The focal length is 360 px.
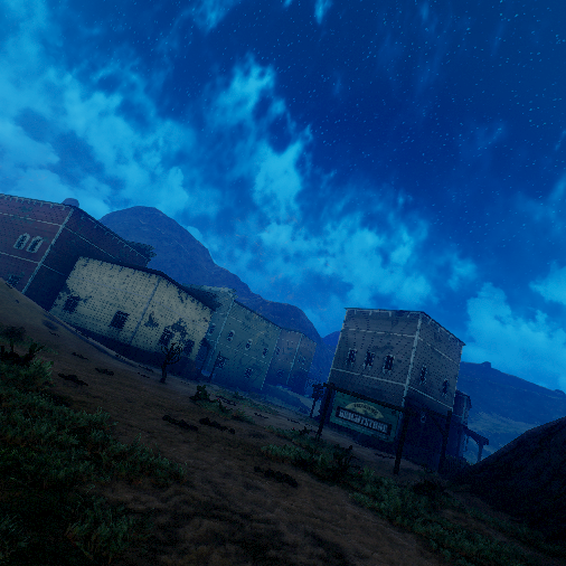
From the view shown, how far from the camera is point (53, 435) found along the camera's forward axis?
389cm

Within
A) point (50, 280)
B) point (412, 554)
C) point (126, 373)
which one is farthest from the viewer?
point (50, 280)

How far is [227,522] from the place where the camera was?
11.5 ft

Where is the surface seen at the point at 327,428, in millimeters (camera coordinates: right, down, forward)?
(3238, 10702, 26938)

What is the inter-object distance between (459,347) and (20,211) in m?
45.7

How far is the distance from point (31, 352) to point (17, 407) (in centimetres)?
367

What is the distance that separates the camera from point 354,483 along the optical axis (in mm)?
7769

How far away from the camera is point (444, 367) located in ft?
107

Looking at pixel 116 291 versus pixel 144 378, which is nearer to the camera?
pixel 144 378

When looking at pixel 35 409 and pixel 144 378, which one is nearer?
pixel 35 409

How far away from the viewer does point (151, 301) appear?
98.6 feet

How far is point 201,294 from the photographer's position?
132 feet

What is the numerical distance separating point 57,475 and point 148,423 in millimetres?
3914

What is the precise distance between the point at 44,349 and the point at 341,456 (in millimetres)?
10343

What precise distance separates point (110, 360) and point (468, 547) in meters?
15.9

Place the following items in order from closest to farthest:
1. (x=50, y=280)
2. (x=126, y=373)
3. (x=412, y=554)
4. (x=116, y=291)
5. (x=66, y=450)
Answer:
(x=66, y=450) < (x=412, y=554) < (x=126, y=373) < (x=116, y=291) < (x=50, y=280)

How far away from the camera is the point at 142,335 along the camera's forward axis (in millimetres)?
29928

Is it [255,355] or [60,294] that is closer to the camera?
[60,294]

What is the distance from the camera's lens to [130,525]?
2680 millimetres

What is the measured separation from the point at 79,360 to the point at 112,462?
11.1 m

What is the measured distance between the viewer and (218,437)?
7.62 metres

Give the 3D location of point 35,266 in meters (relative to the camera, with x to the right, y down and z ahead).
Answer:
(-22.54, -1.48, 32.32)

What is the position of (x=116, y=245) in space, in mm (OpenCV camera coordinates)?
(-18526, -4176, 39564)
